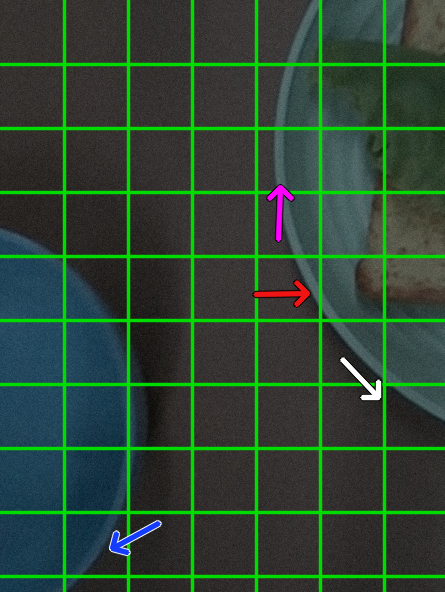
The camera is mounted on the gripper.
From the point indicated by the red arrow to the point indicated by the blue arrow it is 12.3 centimetres.
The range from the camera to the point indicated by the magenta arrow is 27.1 centimetres.
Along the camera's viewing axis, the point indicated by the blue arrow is 31.0 centimetres out.
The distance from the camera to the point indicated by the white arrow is 28.6 centimetres.
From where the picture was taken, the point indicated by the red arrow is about 29.5 centimetres away.
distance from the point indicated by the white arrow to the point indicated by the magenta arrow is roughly 8.0 centimetres
